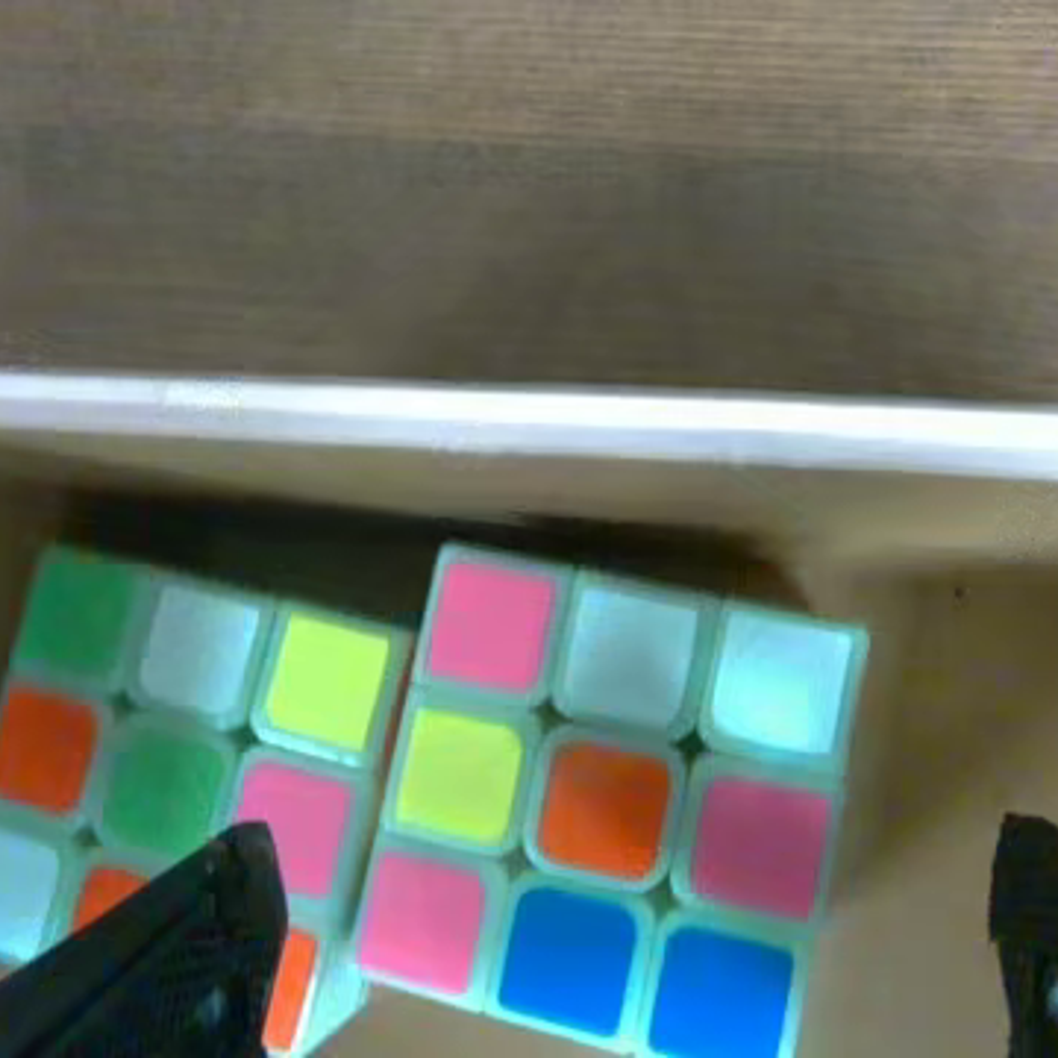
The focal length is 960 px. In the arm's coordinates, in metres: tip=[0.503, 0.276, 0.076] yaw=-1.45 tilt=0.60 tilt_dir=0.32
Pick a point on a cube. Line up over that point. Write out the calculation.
Cube: at (498, 592)
Where the gripper would land: (638, 835)
Offset right in the image ≈ -0.018 m
Offset up in the image ≈ 0.030 m
Image right, in the arm's axes = (cos(yaw), sin(yaw)) = (cos(-1.45), sin(-1.45)) = (0.121, -0.993)
Image up, in the arm's axes = (-sin(yaw), cos(yaw)) = (0.993, 0.121)
Move = offset right * image right + offset up * image up = -0.018 * (0.121, -0.993) + 0.030 * (0.993, 0.121) = (0.028, 0.022) m
Goal = tip + move = (0.503, 0.276) + (0.028, 0.022) = (0.531, 0.298) m
Distance to move = sqrt(0.028^2 + 0.022^2) = 0.036 m
Lined up before the move (within 0.02 m)? 0.036 >= 0.02, so no
